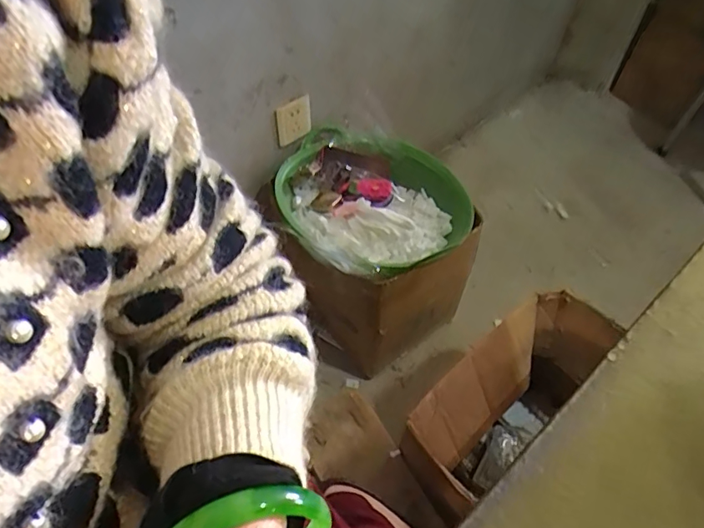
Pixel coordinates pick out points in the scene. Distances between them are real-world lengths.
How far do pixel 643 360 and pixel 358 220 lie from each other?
68.7 centimetres

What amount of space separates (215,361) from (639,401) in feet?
0.89

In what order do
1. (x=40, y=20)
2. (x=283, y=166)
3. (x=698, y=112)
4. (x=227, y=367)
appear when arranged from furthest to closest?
(x=698, y=112), (x=283, y=166), (x=227, y=367), (x=40, y=20)

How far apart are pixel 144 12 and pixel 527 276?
1218 millimetres

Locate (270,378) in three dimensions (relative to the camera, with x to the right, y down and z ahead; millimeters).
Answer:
(-41, 58, 258)

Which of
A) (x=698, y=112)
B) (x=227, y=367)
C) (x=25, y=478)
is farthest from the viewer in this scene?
(x=698, y=112)

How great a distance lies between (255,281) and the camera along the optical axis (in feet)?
0.94

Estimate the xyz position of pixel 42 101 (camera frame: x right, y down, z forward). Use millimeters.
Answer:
(-97, -51, 157)

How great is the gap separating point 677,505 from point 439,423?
1.638 ft

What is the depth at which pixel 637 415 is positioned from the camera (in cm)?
32.1

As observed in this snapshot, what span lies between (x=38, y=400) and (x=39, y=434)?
1.2 centimetres

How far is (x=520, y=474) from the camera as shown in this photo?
11.54 inches

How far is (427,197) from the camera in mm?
1075

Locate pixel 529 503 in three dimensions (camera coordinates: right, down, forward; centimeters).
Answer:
(10.0, 13.4, 28.2)

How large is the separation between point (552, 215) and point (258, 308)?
128.1cm

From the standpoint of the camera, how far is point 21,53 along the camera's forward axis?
150 mm

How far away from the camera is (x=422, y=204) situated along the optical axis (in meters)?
1.06

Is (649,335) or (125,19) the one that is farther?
(649,335)

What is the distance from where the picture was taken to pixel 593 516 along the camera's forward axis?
28.0cm

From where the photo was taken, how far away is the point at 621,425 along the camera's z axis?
316mm

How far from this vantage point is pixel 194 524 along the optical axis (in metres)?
0.19

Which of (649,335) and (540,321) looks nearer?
(649,335)

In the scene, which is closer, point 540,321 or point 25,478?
point 25,478
